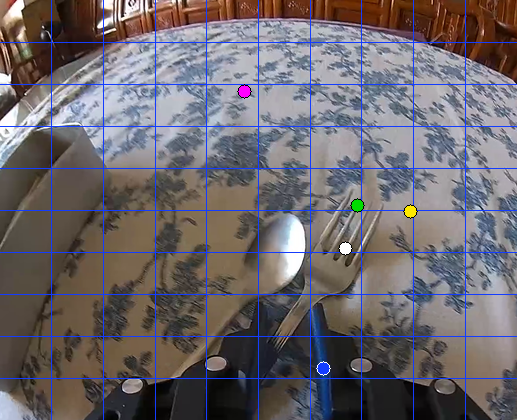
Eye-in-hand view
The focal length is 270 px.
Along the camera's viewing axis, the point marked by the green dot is 16 centimetres out.
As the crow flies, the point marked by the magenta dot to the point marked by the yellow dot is 20 centimetres.
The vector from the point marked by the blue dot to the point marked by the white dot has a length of 8 centimetres.
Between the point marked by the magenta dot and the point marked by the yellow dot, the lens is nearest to the point marked by the yellow dot.
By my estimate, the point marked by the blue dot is 7 centimetres from the camera.
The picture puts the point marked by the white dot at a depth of 14 centimetres.
